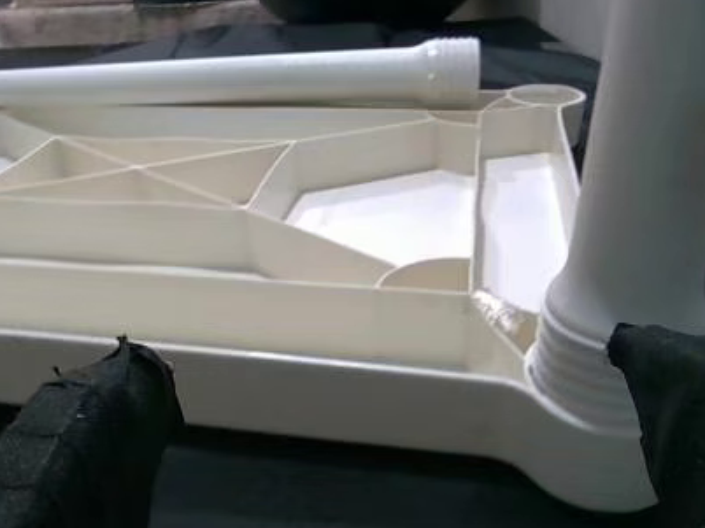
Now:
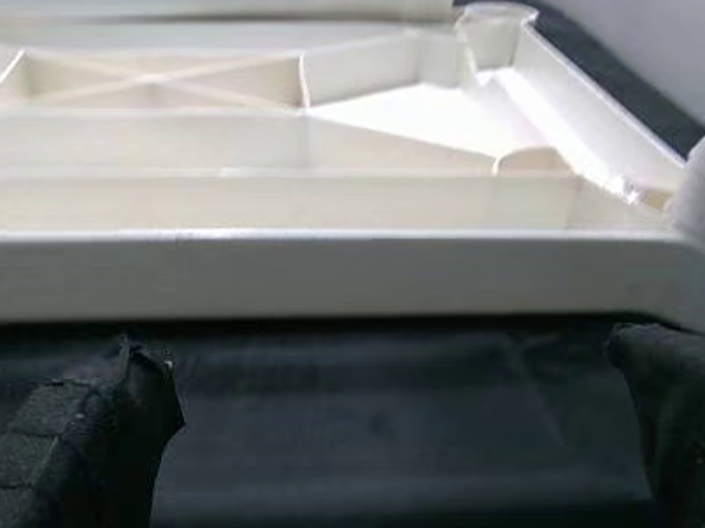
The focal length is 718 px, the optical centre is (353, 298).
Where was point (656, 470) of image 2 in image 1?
on the gripper
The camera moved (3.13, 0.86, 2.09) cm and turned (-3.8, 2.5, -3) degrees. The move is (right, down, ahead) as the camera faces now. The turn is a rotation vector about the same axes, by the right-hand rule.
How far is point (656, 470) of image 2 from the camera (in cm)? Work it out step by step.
Same point in image 1: it moves with the camera, so can't triangulate
Depth by eye ≈ 9.0 cm
